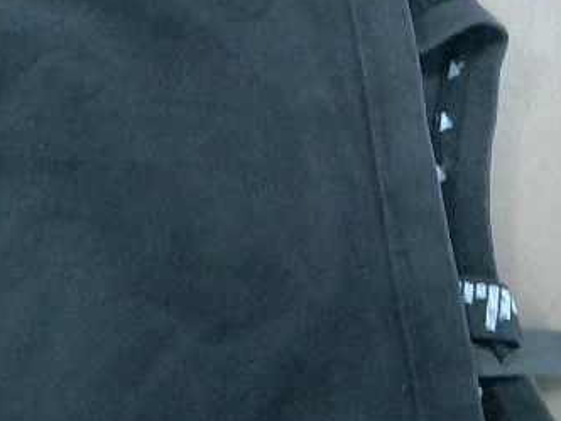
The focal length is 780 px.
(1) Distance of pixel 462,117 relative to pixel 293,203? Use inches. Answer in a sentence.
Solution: Between pixel 293,203 and pixel 462,117, the distance is 2.8 inches.
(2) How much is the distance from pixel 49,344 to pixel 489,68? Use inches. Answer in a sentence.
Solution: A straight line from pixel 49,344 to pixel 489,68 would be 7.6 inches long.
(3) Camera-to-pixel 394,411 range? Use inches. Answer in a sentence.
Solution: The camera sees pixel 394,411 at a depth of 10.6 inches.
